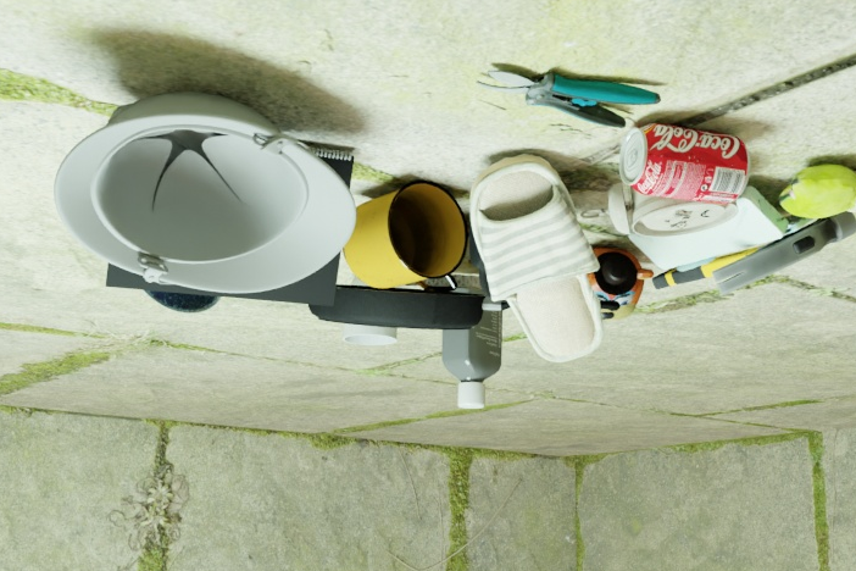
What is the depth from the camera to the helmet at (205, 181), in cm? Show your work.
Edge pixels: (55, 196), (353, 198)
Real size across the line of sight ≈ 25.5 cm
Size in pixels = √((353 − 55)² + (198 − 196)²) = 298 px
Focal length ≈ 1120 px
Distance from the camera = focal length × real size / size in pixels = 1120 × 25.5 / 298 = 95.8 cm
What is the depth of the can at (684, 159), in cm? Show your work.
Edge pixels: (619, 154), (748, 170)
Real size across the line of sight ≈ 11.6 cm
Size in pixels = √((748 − 619)² + (170 − 154)²) = 130 px
Distance from the camera = focal length × real size / size in pixels = 1120 × 11.6 / 130 = 99.9 cm
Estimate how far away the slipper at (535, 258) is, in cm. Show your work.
Edge pixels: (495, 162), (577, 359)
Real size across the line of sight ≈ 21.6 cm
Size in pixels = √((577 − 495)² + (359 − 162)²) = 213 px
Distance from the camera = focal length × real size / size in pixels = 1120 × 21.6 / 213 = 113.6 cm
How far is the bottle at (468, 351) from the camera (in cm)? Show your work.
Edge pixels: (473, 294), (473, 409)
Real size across the line of sight ≈ 15.4 cm
Size in pixels = 409 − 294 = 115 px
Distance from the camera = focal length × real size / size in pixels = 1120 × 15.4 / 115 = 150.0 cm
